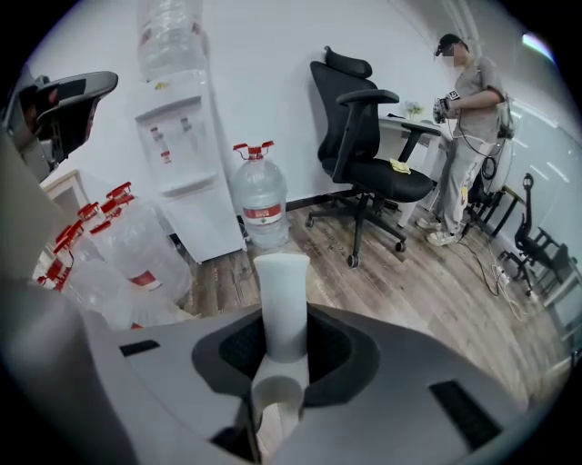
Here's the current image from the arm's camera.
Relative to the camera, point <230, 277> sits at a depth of 0.628 meters.
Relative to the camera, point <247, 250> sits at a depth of 0.763 meters.
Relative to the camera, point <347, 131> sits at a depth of 0.412 meters.
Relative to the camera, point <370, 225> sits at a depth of 0.919 meters.
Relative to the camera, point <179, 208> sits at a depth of 0.464 meters.
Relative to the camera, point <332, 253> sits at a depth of 0.736 meters.
